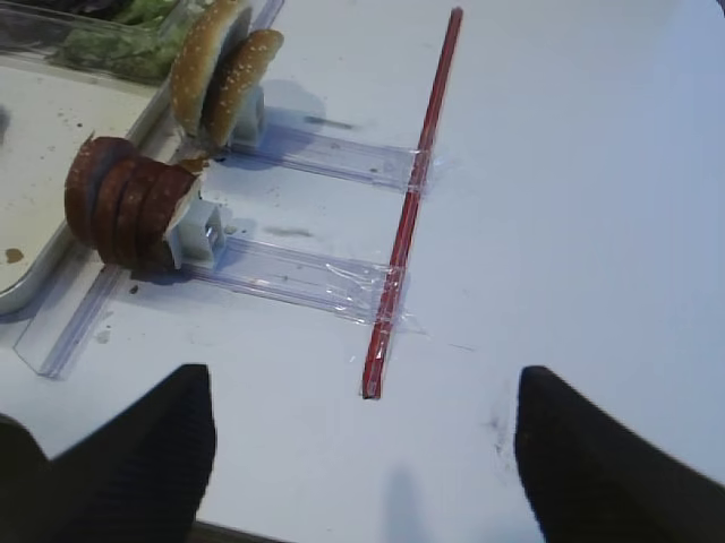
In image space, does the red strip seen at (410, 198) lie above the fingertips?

yes

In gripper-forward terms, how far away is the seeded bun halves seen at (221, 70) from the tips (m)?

0.25

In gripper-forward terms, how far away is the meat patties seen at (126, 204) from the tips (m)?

0.18

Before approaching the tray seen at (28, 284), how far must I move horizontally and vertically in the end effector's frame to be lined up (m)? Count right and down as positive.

-0.18, 0.05

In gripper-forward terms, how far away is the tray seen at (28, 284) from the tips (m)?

0.18

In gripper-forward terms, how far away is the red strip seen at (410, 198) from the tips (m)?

0.27

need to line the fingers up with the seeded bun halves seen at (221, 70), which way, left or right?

left

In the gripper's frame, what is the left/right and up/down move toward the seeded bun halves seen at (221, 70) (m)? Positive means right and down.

-0.08, -0.05

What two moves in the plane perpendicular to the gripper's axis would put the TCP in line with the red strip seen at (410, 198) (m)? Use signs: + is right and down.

0.03, 0.03

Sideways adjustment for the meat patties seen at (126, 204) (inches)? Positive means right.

-5

